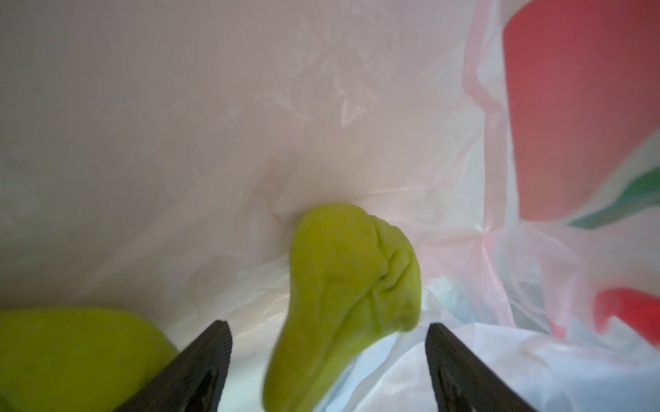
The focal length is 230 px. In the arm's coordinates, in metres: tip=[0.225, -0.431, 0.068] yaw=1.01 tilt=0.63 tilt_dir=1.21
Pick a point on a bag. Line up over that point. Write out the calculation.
Bag: at (189, 121)
Where the gripper would land: (282, 278)
Gap right in the image ≈ -0.031 m
Gap up in the image ≈ 0.078 m
Image right, in the arm's axes = (cos(yaw), sin(yaw)) = (cos(1.01), sin(1.01)) = (0.532, 0.847)
Image up, in the arm's axes = (-sin(yaw), cos(yaw)) = (-0.847, 0.532)
Move = gap right × image right + gap up × image up = -0.031 × (0.532, 0.847) + 0.078 × (-0.847, 0.532) = (-0.083, 0.015) m
New position = tip + move = (0.225, -0.431) + (-0.083, 0.015) = (0.142, -0.416) m
Distance to move = √((-0.083)² + 0.015²) = 0.084 m
Lined up before moving (within 0.02 m)? 0.084 ≥ 0.02, so no
